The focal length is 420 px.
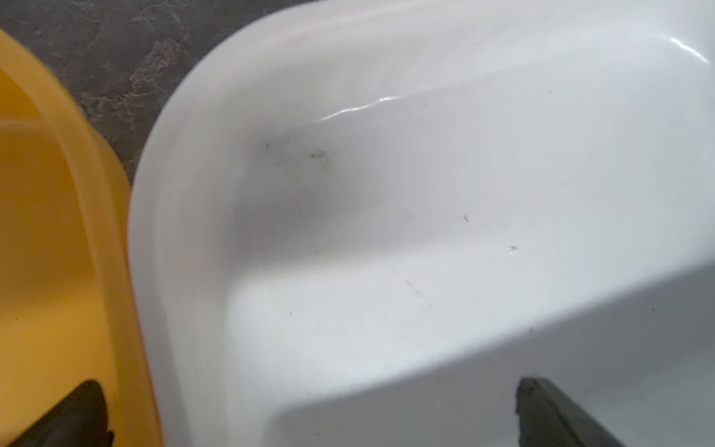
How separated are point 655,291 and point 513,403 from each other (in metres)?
0.075

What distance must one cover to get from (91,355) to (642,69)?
237mm

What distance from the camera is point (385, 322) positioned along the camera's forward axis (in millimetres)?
163

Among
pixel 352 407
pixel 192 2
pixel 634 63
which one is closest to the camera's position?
pixel 192 2

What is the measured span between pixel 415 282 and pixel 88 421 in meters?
0.112

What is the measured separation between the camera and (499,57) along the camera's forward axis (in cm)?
16.6

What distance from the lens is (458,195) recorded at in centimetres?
16.7

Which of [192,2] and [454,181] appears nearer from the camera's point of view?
[192,2]

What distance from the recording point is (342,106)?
0.152 metres

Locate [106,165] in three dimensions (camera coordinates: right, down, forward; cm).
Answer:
(-5.2, -1.1, 7.9)

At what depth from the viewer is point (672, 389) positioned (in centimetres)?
19.8

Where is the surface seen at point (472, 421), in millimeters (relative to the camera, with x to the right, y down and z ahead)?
(42, 70, 176)

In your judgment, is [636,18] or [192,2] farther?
[636,18]

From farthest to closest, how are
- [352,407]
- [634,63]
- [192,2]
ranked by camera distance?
1. [634,63]
2. [352,407]
3. [192,2]

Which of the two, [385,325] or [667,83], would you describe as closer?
[385,325]

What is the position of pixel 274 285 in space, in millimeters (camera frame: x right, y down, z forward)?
(-31, 20, 151)

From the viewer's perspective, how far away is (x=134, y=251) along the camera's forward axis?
80 mm

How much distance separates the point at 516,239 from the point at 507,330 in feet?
0.109

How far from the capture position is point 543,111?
17.4cm

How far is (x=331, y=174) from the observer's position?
6.05 inches

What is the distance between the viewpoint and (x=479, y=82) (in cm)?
16.6

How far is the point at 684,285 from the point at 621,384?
4.8 centimetres

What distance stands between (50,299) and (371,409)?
0.390ft
